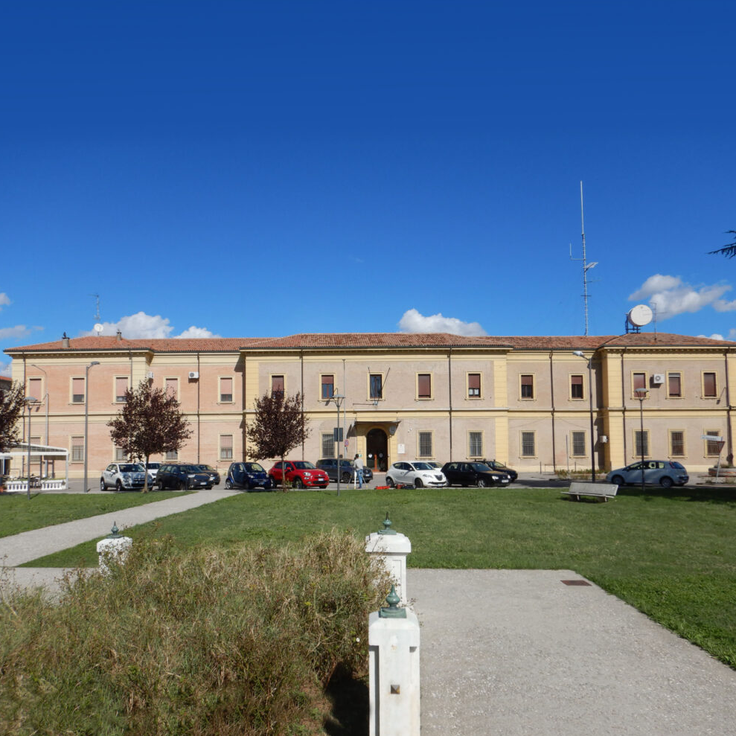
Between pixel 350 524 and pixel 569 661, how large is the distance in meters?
9.43

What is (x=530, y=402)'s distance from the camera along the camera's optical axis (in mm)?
43569

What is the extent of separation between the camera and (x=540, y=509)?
18.5 metres

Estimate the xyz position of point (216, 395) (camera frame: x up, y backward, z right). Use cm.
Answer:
(-183, -4301, -994)

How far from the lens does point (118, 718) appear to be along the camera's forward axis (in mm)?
4216

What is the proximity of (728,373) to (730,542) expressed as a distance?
3469 centimetres

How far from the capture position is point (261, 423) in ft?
102

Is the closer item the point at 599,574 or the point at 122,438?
the point at 599,574

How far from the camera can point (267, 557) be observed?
665cm

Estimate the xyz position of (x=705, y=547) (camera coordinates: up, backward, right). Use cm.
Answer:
(-331, -1200, 623)

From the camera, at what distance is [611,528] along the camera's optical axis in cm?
1467

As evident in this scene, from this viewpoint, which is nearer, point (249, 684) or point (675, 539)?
point (249, 684)

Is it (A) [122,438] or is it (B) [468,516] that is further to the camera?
(A) [122,438]

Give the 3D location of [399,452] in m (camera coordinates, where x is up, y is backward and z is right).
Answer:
(-5.20, -40.26, 1.93)

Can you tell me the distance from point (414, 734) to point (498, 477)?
1107 inches

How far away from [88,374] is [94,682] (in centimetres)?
4119

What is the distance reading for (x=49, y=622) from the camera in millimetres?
4966

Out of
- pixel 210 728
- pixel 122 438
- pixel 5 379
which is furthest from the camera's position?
pixel 5 379

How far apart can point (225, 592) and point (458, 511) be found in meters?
13.4

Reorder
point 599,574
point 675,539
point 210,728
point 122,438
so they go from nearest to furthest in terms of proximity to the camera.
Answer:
1. point 210,728
2. point 599,574
3. point 675,539
4. point 122,438

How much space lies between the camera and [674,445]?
42244 millimetres

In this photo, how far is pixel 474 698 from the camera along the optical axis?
5.01m

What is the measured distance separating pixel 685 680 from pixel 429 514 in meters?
12.3
